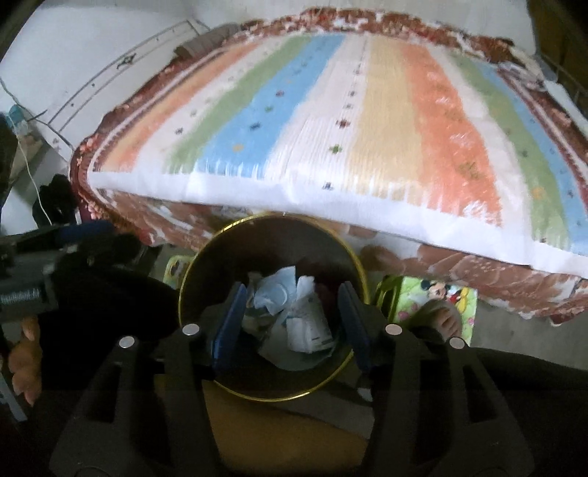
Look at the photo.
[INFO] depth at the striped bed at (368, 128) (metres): 0.28
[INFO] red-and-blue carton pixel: Not found.
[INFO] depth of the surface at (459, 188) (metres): 0.21
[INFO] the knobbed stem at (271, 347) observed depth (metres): Not in the image.
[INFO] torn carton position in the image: No torn carton visible.
